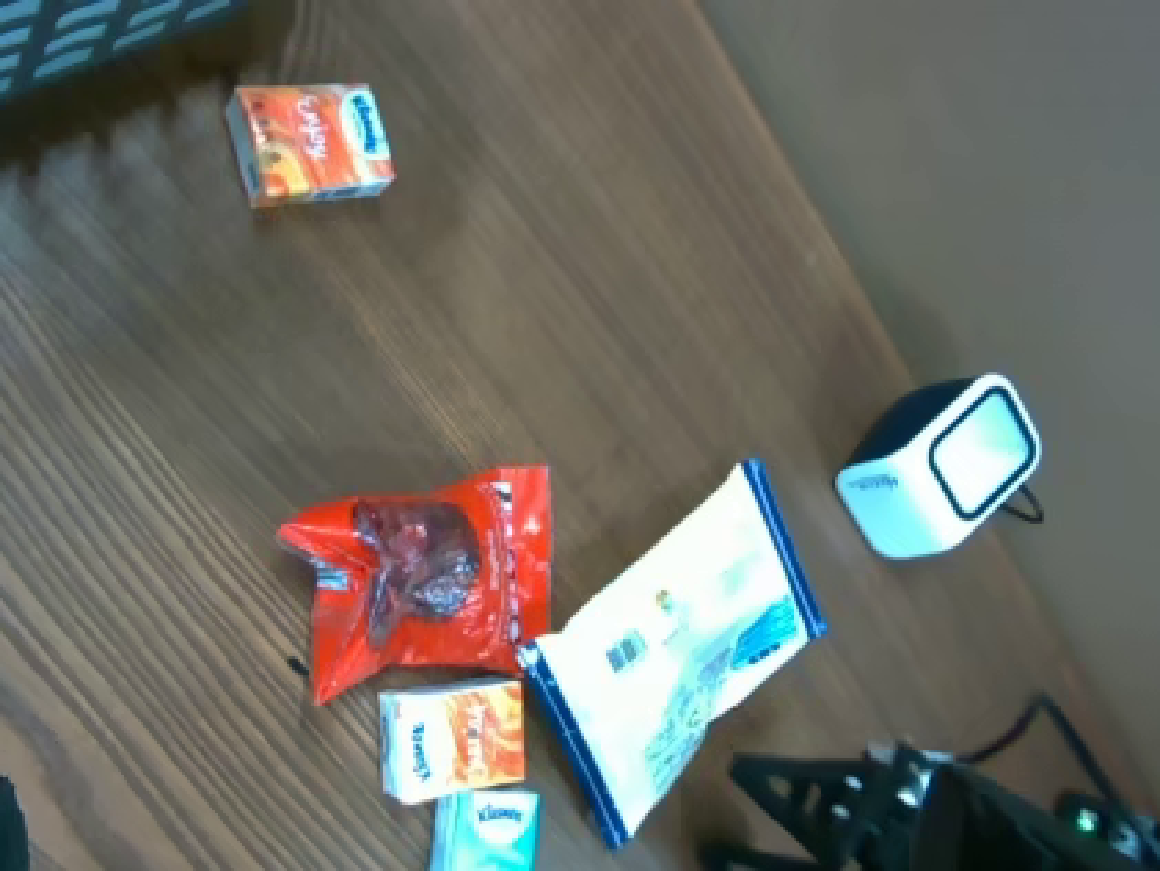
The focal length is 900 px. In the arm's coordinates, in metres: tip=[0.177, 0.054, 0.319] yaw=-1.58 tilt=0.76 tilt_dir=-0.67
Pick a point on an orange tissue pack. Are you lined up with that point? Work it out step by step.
Orange tissue pack: pixel (307, 128)
Spot straight below the gripper: (73, 651)
Offset right in the image ≈ 0.089 m
Offset up in the image ≈ 0.253 m
Image right, in the arm's axes = (cos(yaw), sin(yaw)) = (cos(-1.58), sin(-1.58)) = (-0.009, -1.000)
Image up, in the arm's axes = (-sin(yaw), cos(yaw)) = (1.000, -0.009)
Move = offset right * image right + offset up * image up = 0.089 * (-0.009, -1.000) + 0.253 * (1.000, -0.009) = (0.252, -0.091) m
Goal = tip + move = (0.177, 0.054) + (0.252, -0.091) = (0.429, -0.037) m
Distance to move = sqrt(0.252^2 + (-0.091)^2) = 0.268 m
Lined up (within 0.02 m)? 0.268 >= 0.02, so no
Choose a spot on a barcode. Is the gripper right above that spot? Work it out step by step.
Barcode: pixel (629, 646)
Spot straight below the gripper: (73, 651)
Offset right in the image ≈ 0.290 m
Offset up in the image ≈ -0.001 m
Image right, in the arm's axes = (cos(yaw), sin(yaw)) = (cos(-1.58), sin(-1.58)) = (-0.009, -1.000)
Image up, in the arm's axes = (-sin(yaw), cos(yaw)) = (1.000, -0.009)
Move = offset right * image right + offset up * image up = 0.290 * (-0.009, -1.000) + (-0.001) * (1.000, -0.009) = (-0.004, -0.290) m
Goal = tip + move = (0.177, 0.054) + (-0.004, -0.290) = (0.173, -0.236) m
Distance to move = sqrt((-0.004)^2 + (-0.290)^2) = 0.290 m
Lined up (within 0.02 m)? 0.290 >= 0.02, so no
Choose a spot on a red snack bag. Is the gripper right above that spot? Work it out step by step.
Red snack bag: pixel (433, 563)
Spot straight below the gripper: (73, 651)
Offset right in the image ≈ 0.152 m
Offset up in the image ≈ 0.041 m
Image right, in the arm's axes = (cos(yaw), sin(yaw)) = (cos(-1.58), sin(-1.58)) = (-0.009, -1.000)
Image up, in the arm's axes = (-sin(yaw), cos(yaw)) = (1.000, -0.009)
Move = offset right * image right + offset up * image up = 0.152 * (-0.009, -1.000) + 0.041 * (1.000, -0.009) = (0.040, -0.152) m
Goal = tip + move = (0.177, 0.054) + (0.040, -0.152) = (0.217, -0.098) m
Distance to move = sqrt(0.040^2 + (-0.152)^2) = 0.157 m
Lined up (within 0.02 m)? 0.157 >= 0.02, so no
